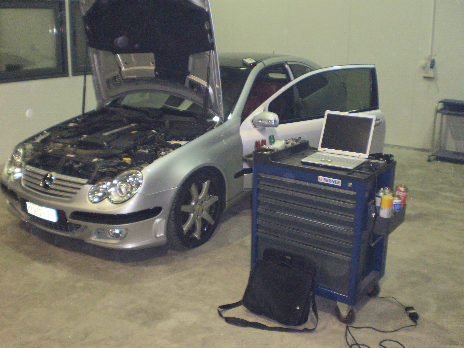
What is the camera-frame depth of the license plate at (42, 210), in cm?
345.4
